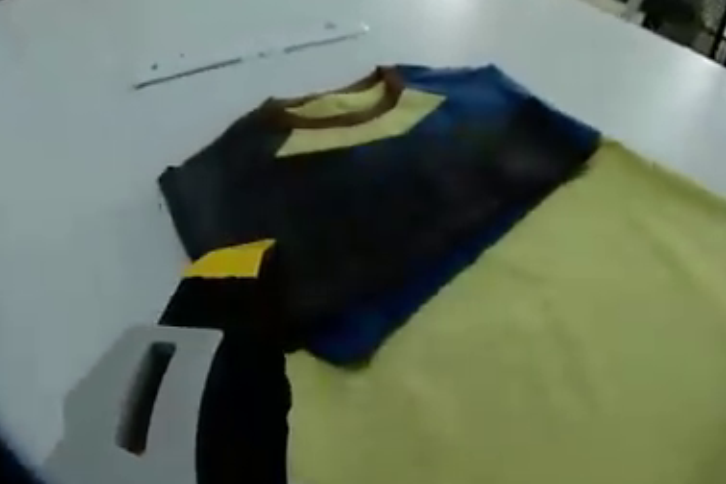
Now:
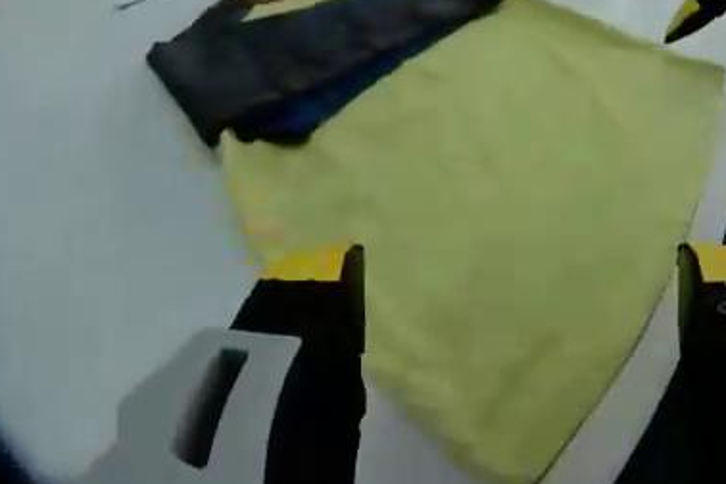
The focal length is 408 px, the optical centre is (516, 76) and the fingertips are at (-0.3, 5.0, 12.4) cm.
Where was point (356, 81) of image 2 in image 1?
[425, 279]
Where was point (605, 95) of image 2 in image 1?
[711, 293]
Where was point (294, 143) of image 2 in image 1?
[351, 364]
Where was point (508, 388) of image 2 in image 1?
out of view
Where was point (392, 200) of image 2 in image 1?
[482, 464]
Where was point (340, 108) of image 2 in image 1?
[408, 317]
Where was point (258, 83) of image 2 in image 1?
[298, 270]
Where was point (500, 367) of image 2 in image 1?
out of view
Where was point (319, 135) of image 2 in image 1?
[383, 356]
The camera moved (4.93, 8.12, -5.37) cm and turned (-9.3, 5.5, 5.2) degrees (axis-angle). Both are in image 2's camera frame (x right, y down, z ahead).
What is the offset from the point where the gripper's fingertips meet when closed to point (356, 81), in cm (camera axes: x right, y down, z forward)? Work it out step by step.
Match in image 1: (425, 279)
Lens distortion: too large to triangulate
Estimated depth ~ 26.6 cm
Right of the camera ~ -11.1 cm
Down from the camera ~ 0.4 cm
From the fingertips = (right, down, depth) - fingertips = (-11.1, 0.4, 26.6) - (-0.3, 5.0, 12.4) = (-10.8, -4.6, 14.2) cm
Between the fingers? no
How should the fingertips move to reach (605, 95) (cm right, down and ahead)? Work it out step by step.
Match in image 1: (711, 293)
Lens distortion: too large to triangulate
Estimated depth ~ 30.8 cm
Right of the camera ~ 6.9 cm
Down from the camera ~ 1.4 cm
From the fingertips = (right, down, depth) - fingertips = (6.9, 1.4, 30.8) - (-0.3, 5.0, 12.4) = (7.2, -3.6, 18.4) cm
Between the fingers? no
